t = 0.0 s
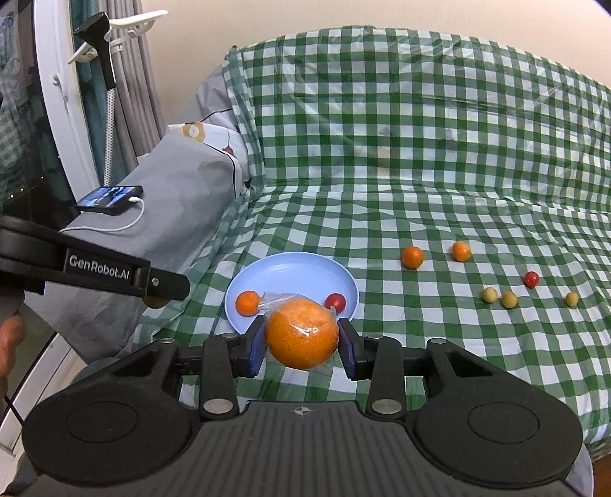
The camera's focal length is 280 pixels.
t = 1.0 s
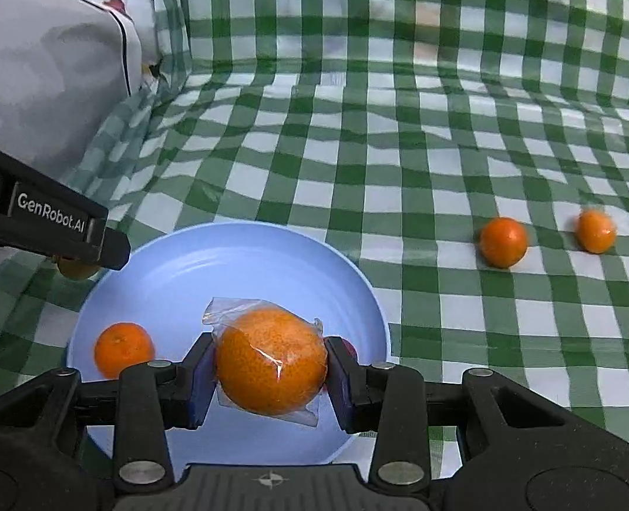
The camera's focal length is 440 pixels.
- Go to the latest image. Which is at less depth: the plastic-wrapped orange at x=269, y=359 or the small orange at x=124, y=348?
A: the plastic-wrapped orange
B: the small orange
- A
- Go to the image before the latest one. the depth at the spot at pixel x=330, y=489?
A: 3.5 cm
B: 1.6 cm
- A
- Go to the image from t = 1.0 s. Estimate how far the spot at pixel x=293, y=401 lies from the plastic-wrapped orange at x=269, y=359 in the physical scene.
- 1.4 cm
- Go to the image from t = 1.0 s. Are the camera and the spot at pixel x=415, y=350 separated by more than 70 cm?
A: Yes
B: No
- B
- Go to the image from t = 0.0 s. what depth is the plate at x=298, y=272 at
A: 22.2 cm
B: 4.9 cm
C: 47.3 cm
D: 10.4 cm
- C
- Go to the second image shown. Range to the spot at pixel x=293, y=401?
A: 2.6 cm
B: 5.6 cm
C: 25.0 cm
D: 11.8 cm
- D
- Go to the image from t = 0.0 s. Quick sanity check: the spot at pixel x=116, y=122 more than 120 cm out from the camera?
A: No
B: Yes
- A
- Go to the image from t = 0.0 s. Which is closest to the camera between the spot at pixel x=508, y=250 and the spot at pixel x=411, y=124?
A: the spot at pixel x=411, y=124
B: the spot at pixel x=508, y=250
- B
